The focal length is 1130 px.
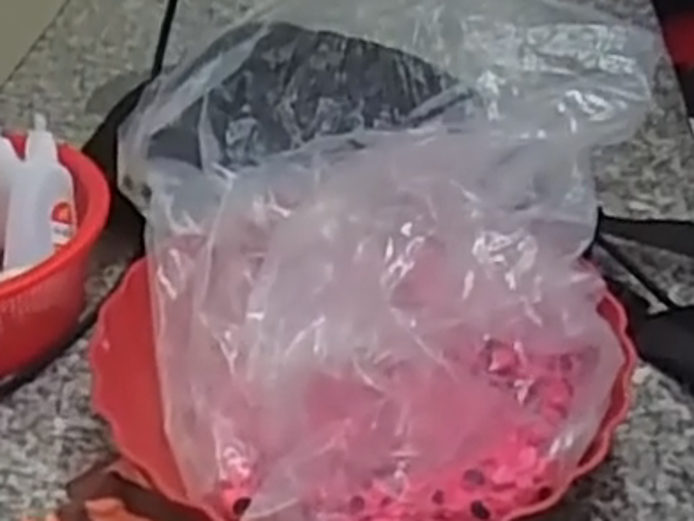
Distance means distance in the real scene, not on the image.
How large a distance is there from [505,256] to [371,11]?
220 millimetres

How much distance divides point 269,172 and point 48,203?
119 mm

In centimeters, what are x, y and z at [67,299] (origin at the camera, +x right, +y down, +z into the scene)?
(-14.5, 2.0, 59.5)

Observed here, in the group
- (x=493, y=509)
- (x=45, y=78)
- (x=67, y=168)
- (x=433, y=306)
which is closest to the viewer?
(x=493, y=509)

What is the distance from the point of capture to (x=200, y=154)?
63.1 centimetres

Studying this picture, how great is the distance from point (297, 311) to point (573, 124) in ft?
0.530

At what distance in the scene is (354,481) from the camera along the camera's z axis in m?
0.493

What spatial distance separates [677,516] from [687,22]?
1126 mm

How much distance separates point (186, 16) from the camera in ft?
3.001

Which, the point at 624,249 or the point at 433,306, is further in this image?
the point at 624,249

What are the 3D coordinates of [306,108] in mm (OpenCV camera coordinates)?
(-23, -87, 644)

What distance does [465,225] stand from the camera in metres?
0.503

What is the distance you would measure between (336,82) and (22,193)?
0.610 ft

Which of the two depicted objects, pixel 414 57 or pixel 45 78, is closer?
pixel 414 57

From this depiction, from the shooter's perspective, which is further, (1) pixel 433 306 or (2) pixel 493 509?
(1) pixel 433 306

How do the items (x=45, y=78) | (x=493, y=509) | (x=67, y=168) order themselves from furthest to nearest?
(x=45, y=78) > (x=67, y=168) > (x=493, y=509)

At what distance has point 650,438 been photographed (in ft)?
1.795

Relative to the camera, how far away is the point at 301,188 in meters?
0.614

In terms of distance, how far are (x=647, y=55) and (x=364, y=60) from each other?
17.0 cm

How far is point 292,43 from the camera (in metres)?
0.653

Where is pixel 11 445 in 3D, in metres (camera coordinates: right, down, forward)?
(-0.161, 0.088, 0.552)

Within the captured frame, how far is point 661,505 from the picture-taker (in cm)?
51.8

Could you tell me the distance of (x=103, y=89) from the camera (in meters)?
0.836
